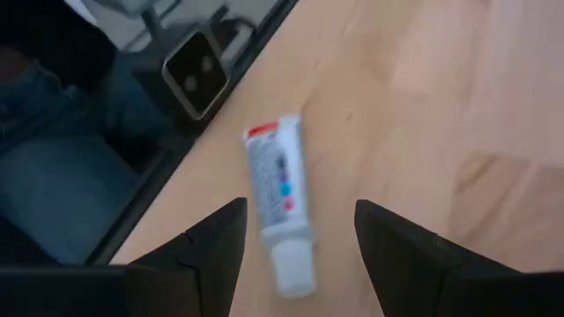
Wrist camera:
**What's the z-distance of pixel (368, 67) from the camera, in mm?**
194

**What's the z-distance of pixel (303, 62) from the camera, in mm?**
211

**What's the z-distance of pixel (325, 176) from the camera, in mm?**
153

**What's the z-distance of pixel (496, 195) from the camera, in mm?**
129

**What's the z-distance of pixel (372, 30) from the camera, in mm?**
216

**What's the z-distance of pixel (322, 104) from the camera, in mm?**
184

